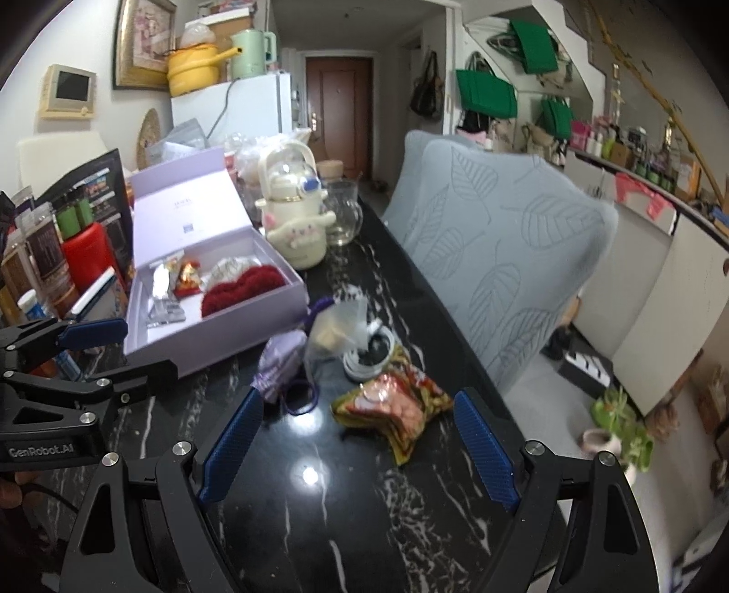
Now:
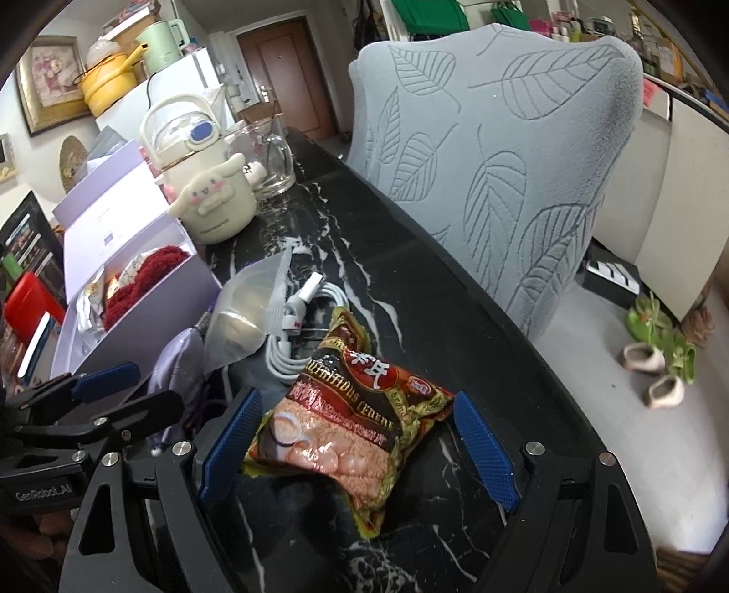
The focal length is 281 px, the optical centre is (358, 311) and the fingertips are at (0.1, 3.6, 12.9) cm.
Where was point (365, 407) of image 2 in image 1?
[412, 392]
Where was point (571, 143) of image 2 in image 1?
[552, 271]
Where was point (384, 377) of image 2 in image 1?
[422, 380]
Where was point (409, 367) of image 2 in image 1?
[433, 379]
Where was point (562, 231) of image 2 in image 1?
[532, 325]
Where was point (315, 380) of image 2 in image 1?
[393, 374]
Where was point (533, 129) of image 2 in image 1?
[532, 255]
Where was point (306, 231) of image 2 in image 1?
[365, 284]
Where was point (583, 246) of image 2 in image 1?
[545, 338]
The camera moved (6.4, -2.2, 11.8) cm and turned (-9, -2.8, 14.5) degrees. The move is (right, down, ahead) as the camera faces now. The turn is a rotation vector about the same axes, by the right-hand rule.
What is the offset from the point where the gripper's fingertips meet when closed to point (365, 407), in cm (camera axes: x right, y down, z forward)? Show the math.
Match in image 1: (412, 392)
Lens distortion: small
Without the rotation = (412, 392) rotated by (9, 2.8, -14.5) degrees = (437, 330)
Parallax in y = 330 - 407 = -77 px
Pixels from centre = 330 - 311 = 19 px
Depth = (focal length * move down - pixels from centre * move ahead) / parallax = (281 * (-2.2) - 19 * 11.8) / (-77) = (-618.2 - 224.2) / (-77) = -842.4 / (-77) = 10.9 cm
Right of the camera: about 0.3 cm
Down from the camera: about 3.9 cm
Offset = (right, down, depth) - fingertips = (0.3, 3.9, 10.9) - (0.1, 3.6, 12.9) = (0.2, 0.3, -2.0) cm
If I closed now, would that point be between the fingertips? yes
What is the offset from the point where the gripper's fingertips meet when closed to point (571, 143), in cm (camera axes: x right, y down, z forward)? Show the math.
Match in image 1: (552, 271)
Lens distortion: too large to triangulate
Depth by eye: about 14.3 cm
Right of the camera: about 16.7 cm
Down from the camera: about -13.2 cm
Offset = (right, down, depth) - fingertips = (16.7, -13.2, 14.3) - (0.1, 3.6, 12.9) = (16.6, -16.8, 1.4) cm
If I closed now, would that point be between the fingertips? no
